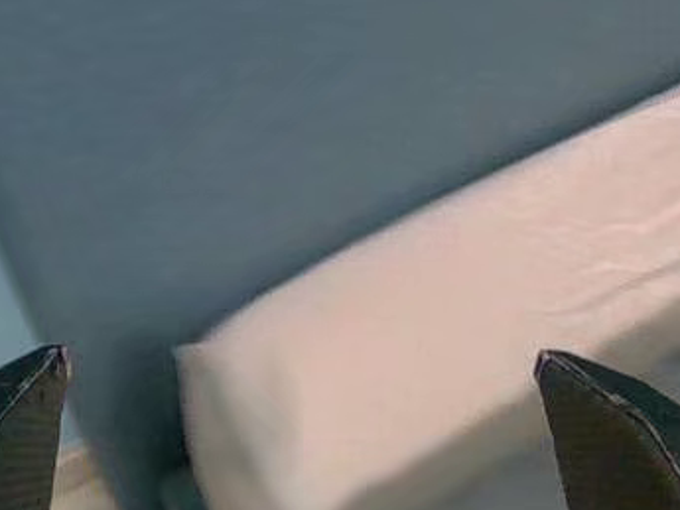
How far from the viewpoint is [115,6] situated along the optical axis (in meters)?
0.324

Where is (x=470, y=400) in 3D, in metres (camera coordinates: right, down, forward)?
(0.066, 0.076, 0.426)

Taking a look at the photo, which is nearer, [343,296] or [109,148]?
[109,148]

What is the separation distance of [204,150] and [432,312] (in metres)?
0.158

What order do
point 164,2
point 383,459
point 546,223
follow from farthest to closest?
point 546,223 > point 383,459 > point 164,2

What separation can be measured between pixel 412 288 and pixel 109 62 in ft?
0.716

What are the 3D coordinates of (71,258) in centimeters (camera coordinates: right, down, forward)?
(-14.3, 0.2, 41.4)

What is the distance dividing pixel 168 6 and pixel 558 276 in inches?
10.89

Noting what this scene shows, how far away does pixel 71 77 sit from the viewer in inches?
13.20

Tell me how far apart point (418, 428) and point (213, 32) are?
0.219 metres

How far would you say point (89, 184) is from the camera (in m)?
0.382

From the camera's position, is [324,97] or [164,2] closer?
[164,2]

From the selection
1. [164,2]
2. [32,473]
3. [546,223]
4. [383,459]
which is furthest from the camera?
[546,223]

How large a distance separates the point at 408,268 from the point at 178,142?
160 mm

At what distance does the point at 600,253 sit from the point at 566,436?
412mm

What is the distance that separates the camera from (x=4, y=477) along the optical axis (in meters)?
0.080

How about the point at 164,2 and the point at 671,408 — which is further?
the point at 164,2

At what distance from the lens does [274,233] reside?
0.493m

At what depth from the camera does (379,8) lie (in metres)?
0.408

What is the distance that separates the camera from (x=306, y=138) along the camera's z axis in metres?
0.448

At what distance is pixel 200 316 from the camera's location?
1.680ft

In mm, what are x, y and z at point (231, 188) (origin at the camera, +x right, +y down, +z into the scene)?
(-61, -37, 441)

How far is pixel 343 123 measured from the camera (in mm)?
457
